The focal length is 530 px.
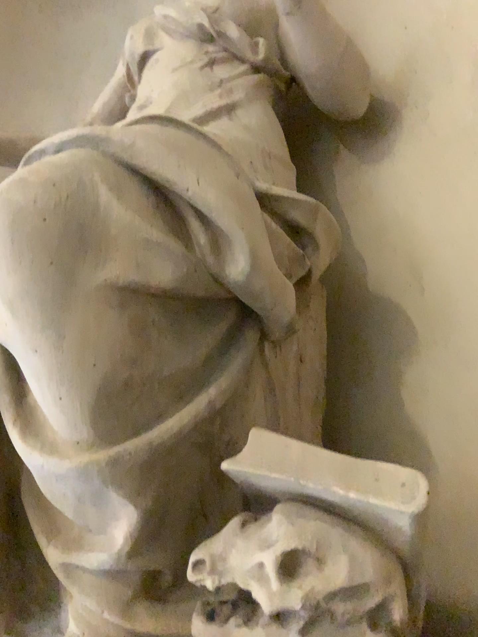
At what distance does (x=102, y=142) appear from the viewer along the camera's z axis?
3.64 feet

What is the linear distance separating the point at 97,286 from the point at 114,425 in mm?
279

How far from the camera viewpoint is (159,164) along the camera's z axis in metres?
1.08

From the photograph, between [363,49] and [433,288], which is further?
[363,49]

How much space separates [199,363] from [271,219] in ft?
1.45

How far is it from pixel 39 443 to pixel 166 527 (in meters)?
0.32

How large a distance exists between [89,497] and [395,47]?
1.93m

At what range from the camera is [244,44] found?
6.14ft

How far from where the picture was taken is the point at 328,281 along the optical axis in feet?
6.48

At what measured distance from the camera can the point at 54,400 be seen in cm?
103

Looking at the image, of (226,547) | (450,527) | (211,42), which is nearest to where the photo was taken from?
(226,547)

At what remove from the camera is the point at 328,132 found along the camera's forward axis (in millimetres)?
2254

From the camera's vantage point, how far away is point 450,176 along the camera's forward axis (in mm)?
1688

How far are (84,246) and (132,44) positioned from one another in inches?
56.9

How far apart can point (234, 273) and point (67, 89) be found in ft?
8.12

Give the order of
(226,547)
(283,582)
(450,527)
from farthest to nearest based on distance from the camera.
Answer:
(450,527)
(226,547)
(283,582)

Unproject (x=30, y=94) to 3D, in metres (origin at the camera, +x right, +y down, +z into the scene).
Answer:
(-1.21, -1.27, 3.04)

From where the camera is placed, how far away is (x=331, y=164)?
7.20ft

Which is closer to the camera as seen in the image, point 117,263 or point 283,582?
point 283,582

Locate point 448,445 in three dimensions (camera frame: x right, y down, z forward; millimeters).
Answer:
(592, 366, 1508)

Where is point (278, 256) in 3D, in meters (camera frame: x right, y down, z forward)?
(0.10, -0.16, 1.38)

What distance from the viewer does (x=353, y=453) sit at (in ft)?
5.88

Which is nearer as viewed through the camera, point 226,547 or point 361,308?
point 226,547
